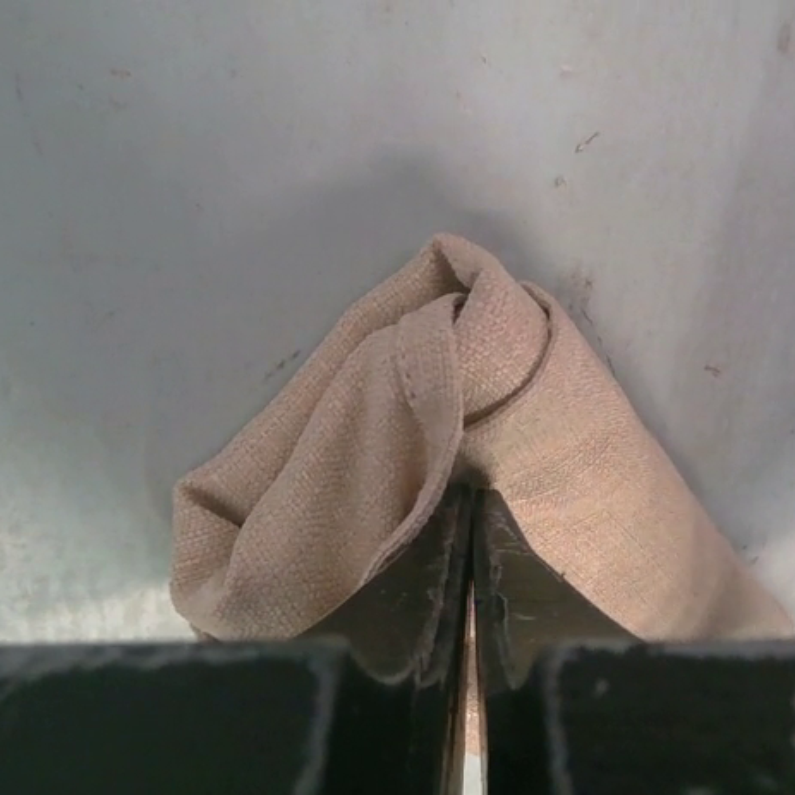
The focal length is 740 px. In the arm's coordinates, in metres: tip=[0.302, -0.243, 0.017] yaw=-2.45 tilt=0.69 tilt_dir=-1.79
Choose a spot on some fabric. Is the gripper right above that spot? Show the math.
Fabric: at (455, 385)
Going straight down, the gripper lands at: (445, 482)
Offset right in the image ≈ -0.010 m
Offset up in the image ≈ 0.035 m
Image right, in the arm's axes = (cos(yaw), sin(yaw)) = (cos(-2.45), sin(-2.45)) = (-0.770, -0.638)
Image up, in the arm's axes = (-sin(yaw), cos(yaw)) = (0.638, -0.770)
Move = offset right × image right + offset up × image up = -0.010 × (-0.770, -0.638) + 0.035 × (0.638, -0.770) = (0.030, -0.021) m
New position = tip + move = (0.302, -0.243) + (0.030, -0.021) = (0.332, -0.264) m
Distance to move = √(0.030² + (-0.021)²) = 0.037 m
Lined up (within 0.02 m)? 0.037 ≥ 0.02, so no
